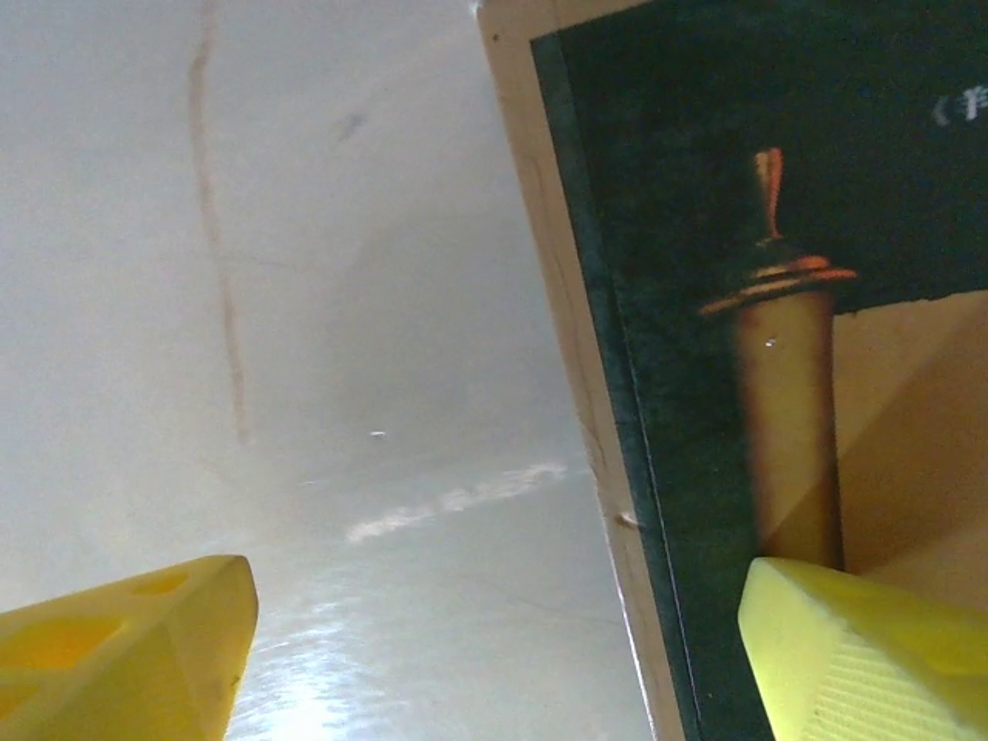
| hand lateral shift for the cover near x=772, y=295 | 3.5 centimeters to the right |
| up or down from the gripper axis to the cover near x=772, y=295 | up |
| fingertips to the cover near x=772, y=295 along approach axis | 0.6 centimeters |
